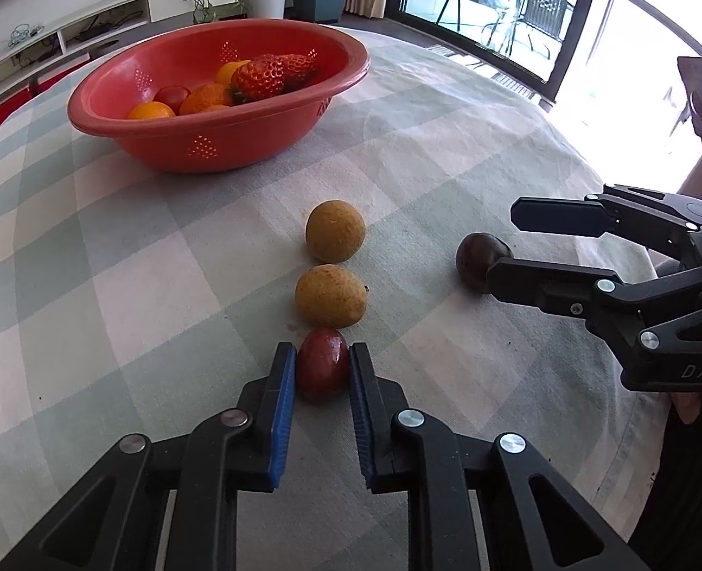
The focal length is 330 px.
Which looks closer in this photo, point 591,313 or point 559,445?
point 591,313

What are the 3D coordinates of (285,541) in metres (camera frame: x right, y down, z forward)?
(-0.020, 0.091, 0.092)

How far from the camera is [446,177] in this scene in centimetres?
20.5

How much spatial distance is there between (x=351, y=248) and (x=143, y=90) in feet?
0.705

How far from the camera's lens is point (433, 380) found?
0.440 feet

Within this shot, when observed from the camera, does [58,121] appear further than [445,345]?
Yes

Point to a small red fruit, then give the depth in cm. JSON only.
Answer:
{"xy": [322, 364], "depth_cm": 11.6}

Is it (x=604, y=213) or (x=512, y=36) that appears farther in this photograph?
(x=512, y=36)

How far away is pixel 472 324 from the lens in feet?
0.493

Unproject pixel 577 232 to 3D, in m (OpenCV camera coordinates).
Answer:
(0.122, -0.026, 0.148)

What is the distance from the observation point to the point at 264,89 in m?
0.174

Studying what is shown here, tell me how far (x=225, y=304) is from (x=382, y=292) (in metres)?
0.070

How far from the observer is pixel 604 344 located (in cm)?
15.0

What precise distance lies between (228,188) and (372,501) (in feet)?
0.556

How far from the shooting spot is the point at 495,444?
0.072 metres

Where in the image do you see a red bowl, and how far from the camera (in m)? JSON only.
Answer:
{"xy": [218, 139], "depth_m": 0.139}

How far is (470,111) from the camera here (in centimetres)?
26.0

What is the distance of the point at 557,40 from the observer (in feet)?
4.726

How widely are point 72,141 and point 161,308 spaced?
20.2 cm
